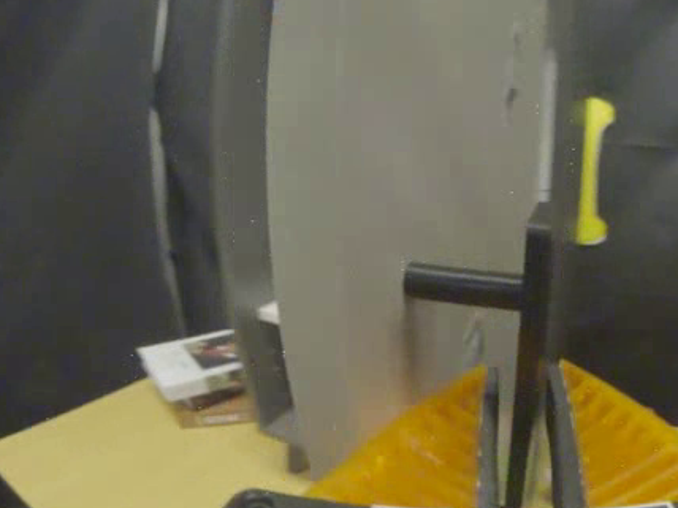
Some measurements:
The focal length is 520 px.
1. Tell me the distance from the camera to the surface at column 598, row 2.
0.74 metres
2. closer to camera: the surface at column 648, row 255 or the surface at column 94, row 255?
The surface at column 648, row 255
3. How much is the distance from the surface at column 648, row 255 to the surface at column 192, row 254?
1.08 metres
